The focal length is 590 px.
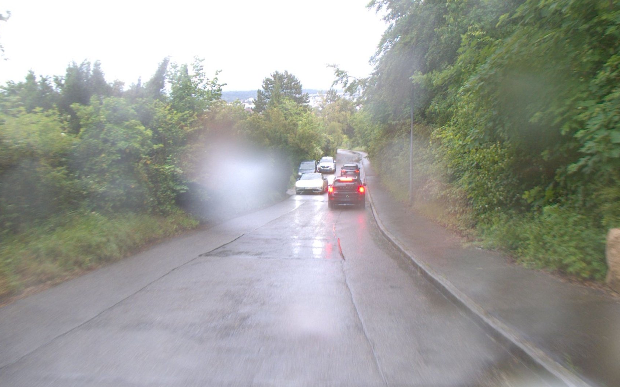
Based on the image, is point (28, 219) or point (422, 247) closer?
point (28, 219)

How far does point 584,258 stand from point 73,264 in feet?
23.4

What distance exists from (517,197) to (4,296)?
32.5 ft

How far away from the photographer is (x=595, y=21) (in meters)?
8.76

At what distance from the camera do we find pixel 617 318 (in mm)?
5558

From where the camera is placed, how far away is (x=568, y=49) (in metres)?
8.56

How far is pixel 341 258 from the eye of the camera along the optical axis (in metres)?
10.9

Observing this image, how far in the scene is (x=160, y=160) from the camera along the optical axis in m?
17.1

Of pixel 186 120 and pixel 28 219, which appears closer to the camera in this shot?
pixel 28 219

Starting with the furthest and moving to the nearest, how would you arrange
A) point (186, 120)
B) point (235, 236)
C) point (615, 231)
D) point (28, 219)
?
point (186, 120) → point (235, 236) → point (28, 219) → point (615, 231)

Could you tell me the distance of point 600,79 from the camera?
8214 mm

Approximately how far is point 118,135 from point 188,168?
14.6ft

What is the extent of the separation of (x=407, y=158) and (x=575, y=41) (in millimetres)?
21384

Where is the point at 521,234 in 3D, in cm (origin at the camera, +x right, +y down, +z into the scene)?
(371, 69, 1034)

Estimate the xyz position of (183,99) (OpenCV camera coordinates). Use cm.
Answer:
(-412, -292, 1905)

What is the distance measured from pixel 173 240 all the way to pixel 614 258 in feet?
28.9

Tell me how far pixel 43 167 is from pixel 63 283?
9.90 feet

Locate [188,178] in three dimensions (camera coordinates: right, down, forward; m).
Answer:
(-3.37, -0.39, 16.25)

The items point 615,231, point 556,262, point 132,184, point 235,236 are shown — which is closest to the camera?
point 615,231

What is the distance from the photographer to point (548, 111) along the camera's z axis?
29.0 feet

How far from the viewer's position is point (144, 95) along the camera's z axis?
18.9m

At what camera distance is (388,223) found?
17013 mm
